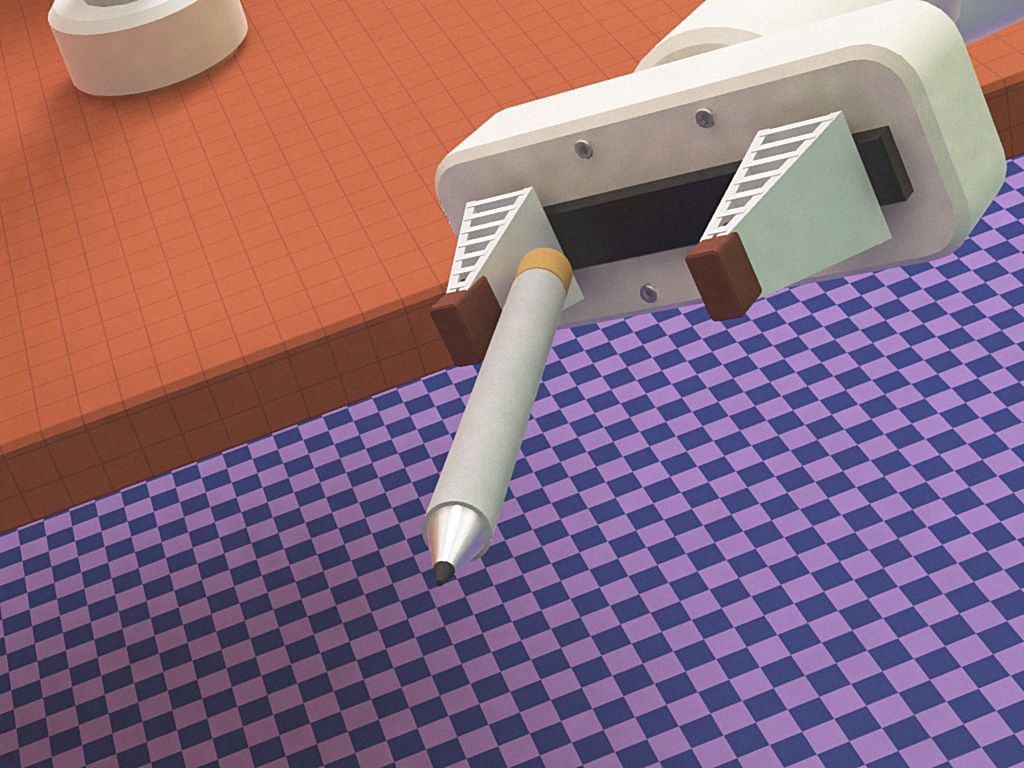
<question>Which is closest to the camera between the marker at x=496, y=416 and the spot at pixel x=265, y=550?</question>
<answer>The marker at x=496, y=416.</answer>
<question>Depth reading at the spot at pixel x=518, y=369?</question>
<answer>0.392 metres.</answer>
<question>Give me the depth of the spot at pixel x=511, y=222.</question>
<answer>0.457 metres.</answer>
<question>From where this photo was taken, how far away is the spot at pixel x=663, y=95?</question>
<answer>0.443 metres.</answer>
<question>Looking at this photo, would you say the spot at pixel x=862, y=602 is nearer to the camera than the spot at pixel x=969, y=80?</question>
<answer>No.</answer>
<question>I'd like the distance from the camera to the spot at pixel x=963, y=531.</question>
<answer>1.734 metres.</answer>
